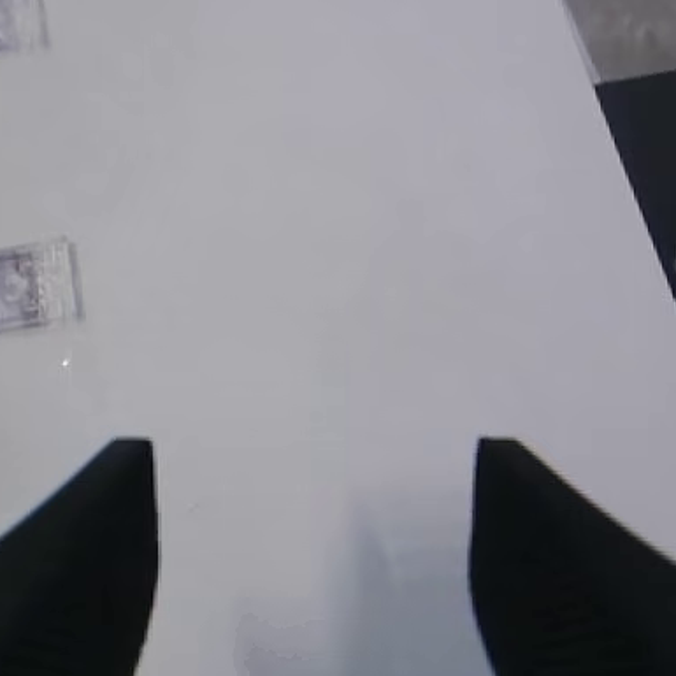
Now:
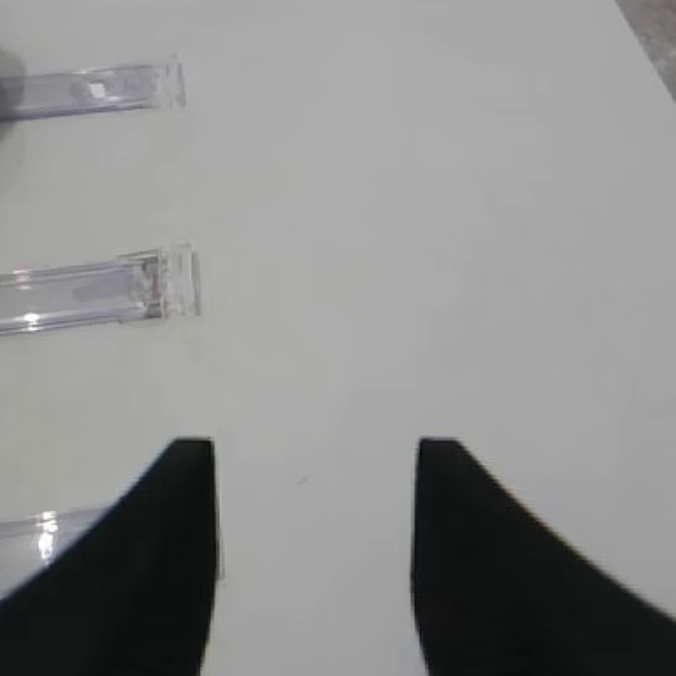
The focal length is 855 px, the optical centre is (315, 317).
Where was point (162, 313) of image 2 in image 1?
[41, 320]
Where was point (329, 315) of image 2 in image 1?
[220, 318]
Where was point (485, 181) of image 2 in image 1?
[382, 153]
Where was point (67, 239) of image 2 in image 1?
out of view
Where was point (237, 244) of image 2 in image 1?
[120, 233]
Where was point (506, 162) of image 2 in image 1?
[405, 129]
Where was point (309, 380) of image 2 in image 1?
[201, 394]
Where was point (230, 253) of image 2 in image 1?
[112, 244]
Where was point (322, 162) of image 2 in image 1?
[208, 126]
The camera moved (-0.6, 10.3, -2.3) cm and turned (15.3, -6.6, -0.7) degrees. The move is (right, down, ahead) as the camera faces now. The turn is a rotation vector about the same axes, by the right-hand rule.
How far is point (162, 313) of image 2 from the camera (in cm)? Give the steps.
In image 1: (41, 320)
Lens distortion: small
Corrected for the turn = (41, 320) rotated by (-15.3, 6.6, 0.7) degrees = (137, 548)
Disparity in y = 548 - 313 = 235 px
Pixels from centre = 548 - 317 = 231 px
Depth = (focal length * move down - pixels from centre * move ahead) / disparity = (855 * 10.3 - 231 * (-2.3)) / 235 = (8806.5 - (-531.3)) / 235 = 9337.8 / 235 = 39.7 cm
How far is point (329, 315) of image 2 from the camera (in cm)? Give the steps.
In image 1: (220, 318)
Lens distortion: small
Corrected for the turn = (220, 318) rotated by (-15.3, 6.6, 0.7) degrees = (316, 551)
Disparity in y = 551 - 315 = 236 px
Pixels from centre = 551 - 317 = 234 px
Depth = (focal length * move down - pixels from centre * move ahead) / disparity = (855 * 10.3 - 234 * (-2.3)) / 236 = (8806.5 - (-538.2)) / 236 = 9344.7 / 236 = 39.6 cm
